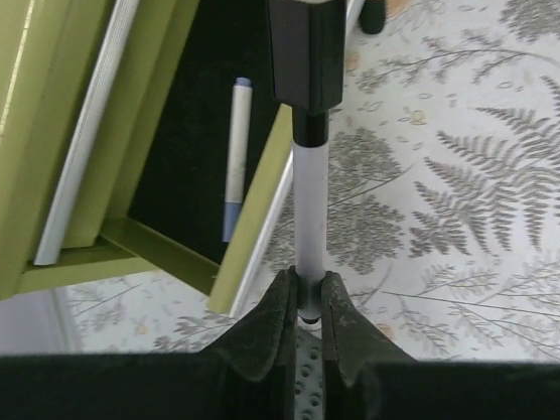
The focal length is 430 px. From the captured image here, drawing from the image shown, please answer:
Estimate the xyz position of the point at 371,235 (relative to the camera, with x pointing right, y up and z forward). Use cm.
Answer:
(6.7, -1.8, 31.2)

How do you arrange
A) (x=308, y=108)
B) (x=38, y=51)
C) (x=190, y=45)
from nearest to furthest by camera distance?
1. (x=308, y=108)
2. (x=38, y=51)
3. (x=190, y=45)

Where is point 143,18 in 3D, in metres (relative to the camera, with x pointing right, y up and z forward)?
(-0.080, 0.113, 0.267)

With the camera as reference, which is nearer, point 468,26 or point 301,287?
point 301,287

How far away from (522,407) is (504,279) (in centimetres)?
27.9

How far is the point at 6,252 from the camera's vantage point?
233 mm

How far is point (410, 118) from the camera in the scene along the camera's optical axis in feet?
0.99

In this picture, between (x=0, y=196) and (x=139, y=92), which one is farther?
(x=139, y=92)

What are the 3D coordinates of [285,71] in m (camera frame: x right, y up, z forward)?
(0.001, 0.030, 0.095)

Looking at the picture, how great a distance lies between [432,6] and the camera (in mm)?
295

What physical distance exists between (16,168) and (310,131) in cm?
17.7

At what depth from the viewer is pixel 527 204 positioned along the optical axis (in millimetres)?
268

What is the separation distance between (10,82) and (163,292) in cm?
22.9

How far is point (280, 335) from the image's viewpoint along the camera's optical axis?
8.7 centimetres

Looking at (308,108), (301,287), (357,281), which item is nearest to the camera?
(308,108)

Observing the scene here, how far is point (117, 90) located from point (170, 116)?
0.09m

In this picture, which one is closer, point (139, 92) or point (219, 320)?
point (139, 92)

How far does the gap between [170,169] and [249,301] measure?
125mm

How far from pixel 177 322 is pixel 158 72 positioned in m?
0.21

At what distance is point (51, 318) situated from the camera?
1.530ft

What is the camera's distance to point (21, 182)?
0.22m

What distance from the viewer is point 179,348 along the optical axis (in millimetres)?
385

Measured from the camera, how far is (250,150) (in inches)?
13.18
